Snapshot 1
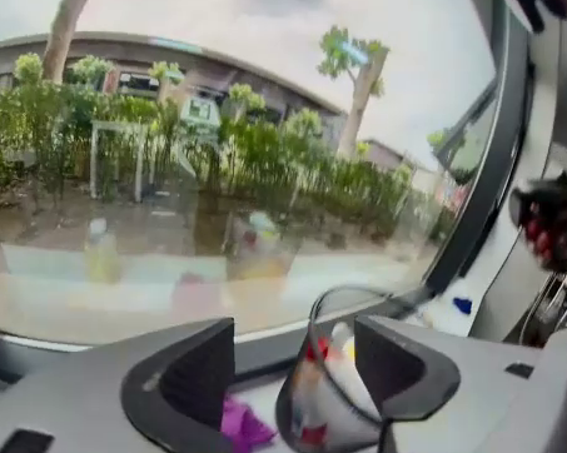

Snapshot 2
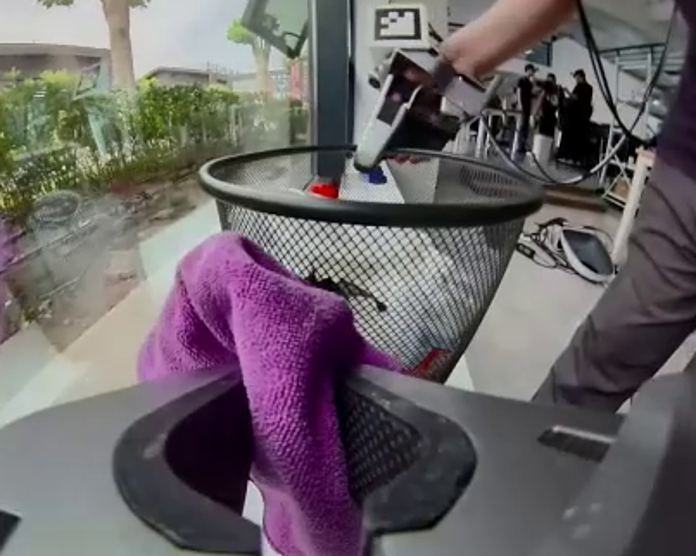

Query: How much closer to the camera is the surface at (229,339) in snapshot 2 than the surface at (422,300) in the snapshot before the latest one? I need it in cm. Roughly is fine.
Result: 61
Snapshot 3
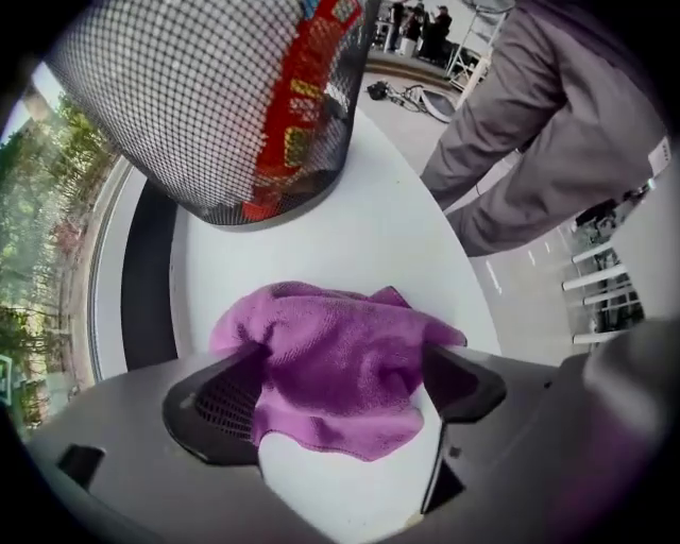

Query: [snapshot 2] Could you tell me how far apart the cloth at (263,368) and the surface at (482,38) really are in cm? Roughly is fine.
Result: 37
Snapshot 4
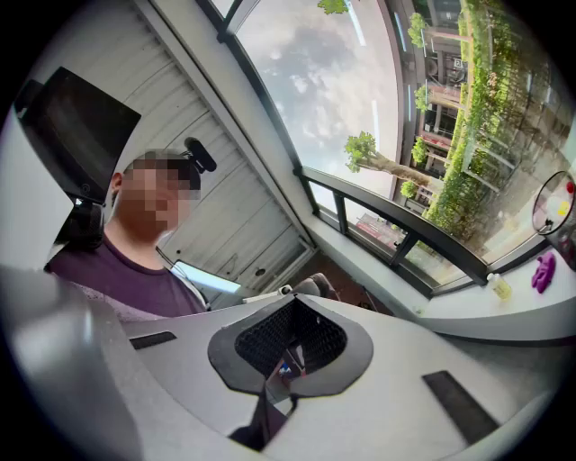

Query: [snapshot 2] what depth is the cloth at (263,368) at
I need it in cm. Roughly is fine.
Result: 7
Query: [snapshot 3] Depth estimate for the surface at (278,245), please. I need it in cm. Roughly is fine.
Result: 16
